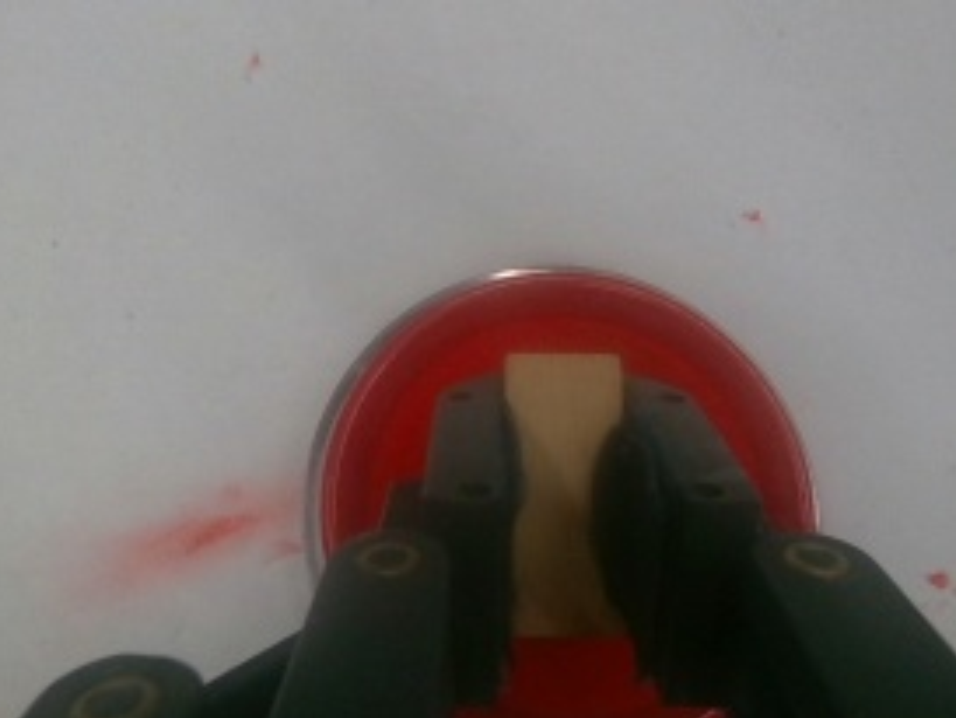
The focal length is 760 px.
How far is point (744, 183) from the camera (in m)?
0.151
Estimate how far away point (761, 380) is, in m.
0.124
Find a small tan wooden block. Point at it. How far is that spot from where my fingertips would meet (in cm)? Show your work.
Where the fingertips would meet: at (556, 464), depth: about 11.2 cm
Small tan wooden block: at (562, 488), depth: about 9.4 cm
Forward = object depth - fingertip depth = 9.4 - 11.2 = -1.8 cm
Right of the fingertips: about -0.1 cm
Down from the fingertips: about 0.2 cm
Straight-line distance = sqrt(forward^2 + right^2 + down^2) = sqrt((-1.8)^2 + (-0.1)^2 + 0.2^2) = 1.8 cm
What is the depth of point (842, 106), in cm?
15.8
